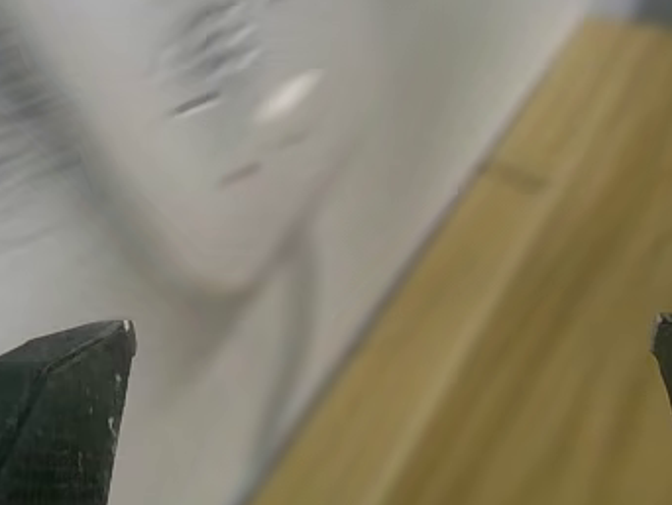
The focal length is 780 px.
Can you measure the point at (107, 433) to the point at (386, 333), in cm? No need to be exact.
35
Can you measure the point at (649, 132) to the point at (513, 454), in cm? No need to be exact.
29
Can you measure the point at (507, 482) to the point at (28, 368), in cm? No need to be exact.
32
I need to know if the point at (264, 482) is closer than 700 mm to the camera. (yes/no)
Yes.
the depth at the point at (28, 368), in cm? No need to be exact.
8
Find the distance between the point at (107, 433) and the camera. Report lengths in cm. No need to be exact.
9
